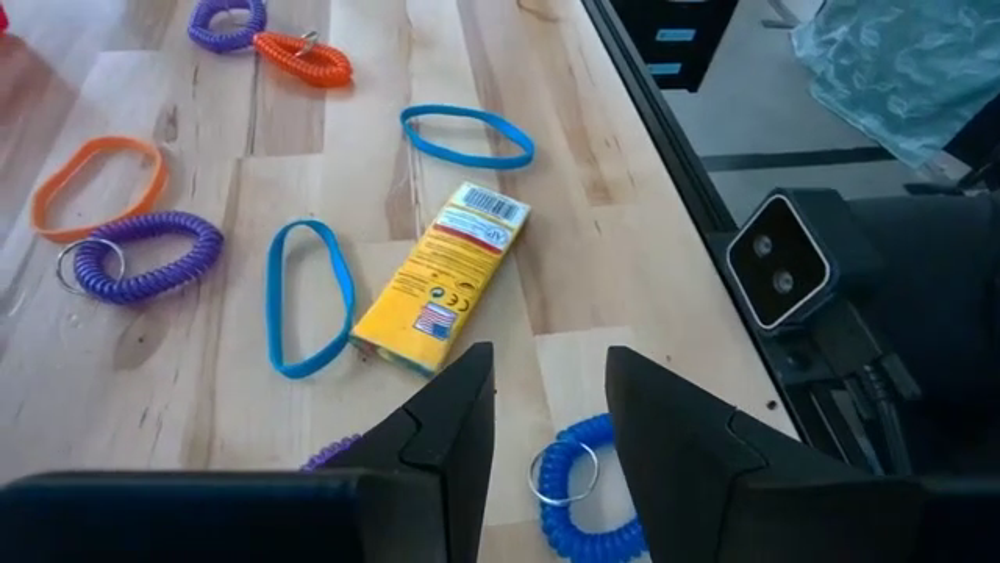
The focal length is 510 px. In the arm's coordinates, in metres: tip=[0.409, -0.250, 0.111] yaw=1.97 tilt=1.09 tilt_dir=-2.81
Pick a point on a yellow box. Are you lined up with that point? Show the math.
Yellow box: pixel (446, 282)
Going straight down, the gripper lands at: (499, 506)
Offset right in the picture ~ -0.025 m
Offset up in the picture ~ 0.079 m
Picture right, in the arm's axes = (cos(yaw), sin(yaw)) = (cos(1.97), sin(1.97)) = (-0.389, 0.921)
Picture up, in the arm's axes = (-sin(yaw), cos(yaw)) = (-0.921, -0.389)
Move = offset right * picture right + offset up * picture up = -0.025 * (-0.389, 0.921) + 0.079 * (-0.921, -0.389) = (-0.063, -0.054) m
Target = tip + move = (0.409, -0.250) + (-0.063, -0.054) = (0.346, -0.304) m
Distance to move = sqrt((-0.063)**2 + (-0.054)**2) = 0.083 m
Lined up (within 0.02 m)? 0.083 >= 0.02, so no
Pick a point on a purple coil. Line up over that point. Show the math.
Purple coil: pixel (149, 252)
Going straight down, the gripper lands at: (499, 506)
Offset right in the picture ~ -0.156 m
Offset up in the picture ~ 0.096 m
Picture right, in the arm's axes = (cos(yaw), sin(yaw)) = (cos(1.97), sin(1.97)) = (-0.389, 0.921)
Picture up, in the arm's axes = (-sin(yaw), cos(yaw)) = (-0.921, -0.389)
Move = offset right * picture right + offset up * picture up = -0.156 * (-0.389, 0.921) + 0.096 * (-0.921, -0.389) = (-0.028, -0.181) m
Target = tip + move = (0.409, -0.250) + (-0.028, -0.181) = (0.381, -0.431) m
Distance to move = sqrt((-0.028)**2 + (-0.181)**2) = 0.183 m
Lined up to begin with (within 0.02 m)? 0.183 >= 0.02, so no
